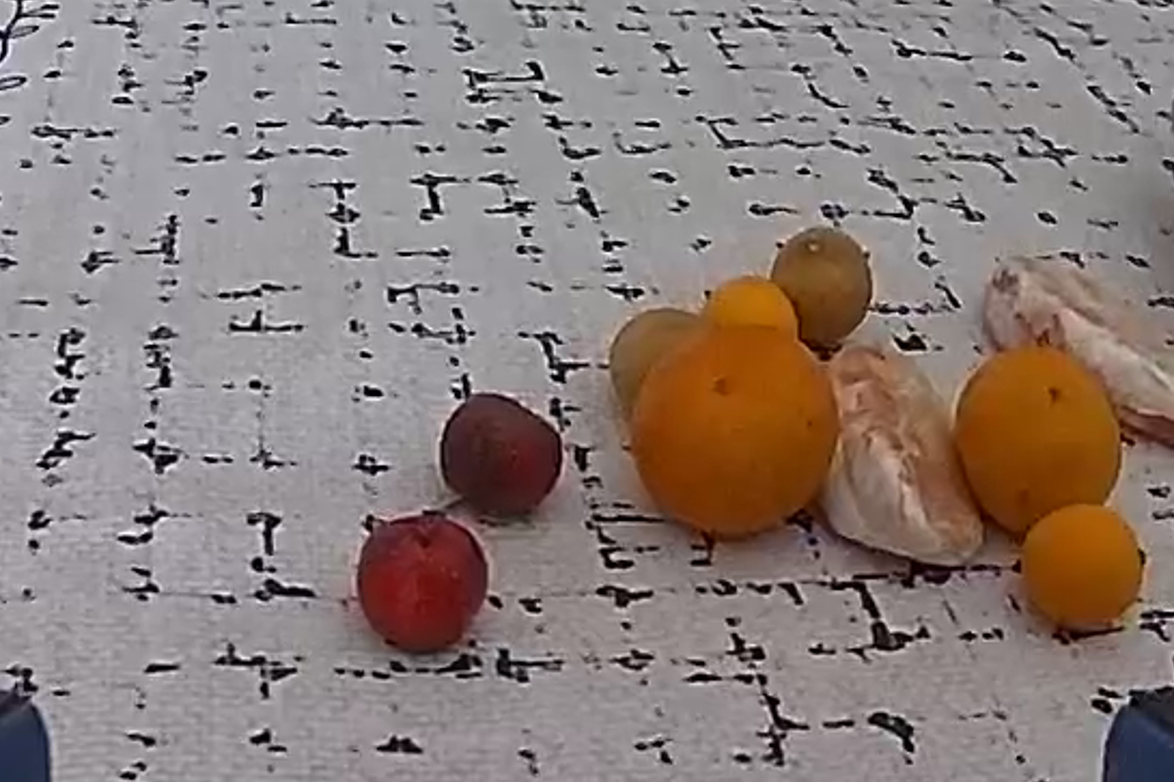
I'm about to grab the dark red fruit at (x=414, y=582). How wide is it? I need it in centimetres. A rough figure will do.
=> Approximately 2 centimetres.
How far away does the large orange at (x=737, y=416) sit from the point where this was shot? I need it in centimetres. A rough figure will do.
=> Approximately 31 centimetres.
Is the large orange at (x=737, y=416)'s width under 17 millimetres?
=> Nope.
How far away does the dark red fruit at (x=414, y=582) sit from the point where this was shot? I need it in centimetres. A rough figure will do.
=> Approximately 28 centimetres.
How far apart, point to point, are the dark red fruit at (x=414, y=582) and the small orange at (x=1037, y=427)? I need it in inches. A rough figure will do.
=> Approximately 5 inches.
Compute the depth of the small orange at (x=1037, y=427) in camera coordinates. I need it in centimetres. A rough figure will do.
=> Approximately 31 centimetres.
